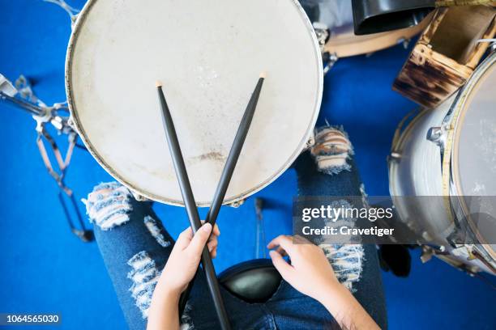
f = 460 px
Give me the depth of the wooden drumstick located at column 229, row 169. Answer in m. 0.64 metres
